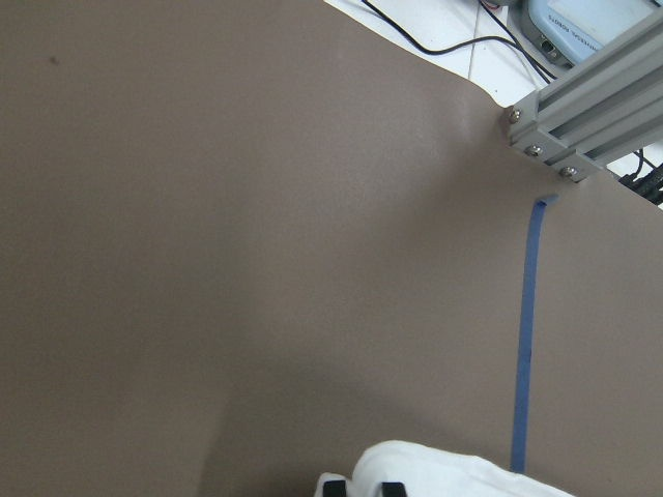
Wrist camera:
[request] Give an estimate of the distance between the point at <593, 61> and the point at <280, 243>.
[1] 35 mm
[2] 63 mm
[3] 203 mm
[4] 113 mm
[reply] 3
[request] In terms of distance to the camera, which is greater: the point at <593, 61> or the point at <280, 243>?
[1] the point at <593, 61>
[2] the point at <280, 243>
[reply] 1
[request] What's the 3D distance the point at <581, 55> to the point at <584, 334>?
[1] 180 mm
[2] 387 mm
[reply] 2
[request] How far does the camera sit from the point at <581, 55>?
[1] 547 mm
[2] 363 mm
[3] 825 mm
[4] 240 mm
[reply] 1
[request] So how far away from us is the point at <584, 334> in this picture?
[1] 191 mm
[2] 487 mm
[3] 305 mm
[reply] 3
